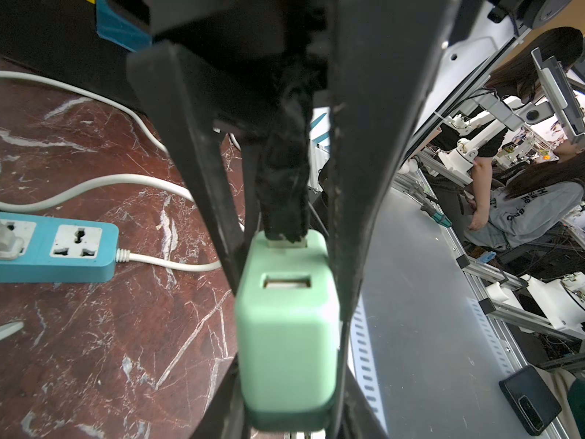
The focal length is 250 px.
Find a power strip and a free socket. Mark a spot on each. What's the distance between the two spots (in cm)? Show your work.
Power strip: at (31, 262), depth ≈ 20.9 cm
Free socket: at (77, 241), depth ≈ 24.1 cm
Difference in the image plane ≈ 1.9 cm
Depth difference = 24.1 - 20.9 = 3.2 cm
Distance = √(difference in the image plane² + depth difference²) = √(1.9² + 3.2²) = 3.7 cm
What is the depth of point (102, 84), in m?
0.379
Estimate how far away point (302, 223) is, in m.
0.076
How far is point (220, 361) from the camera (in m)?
0.263
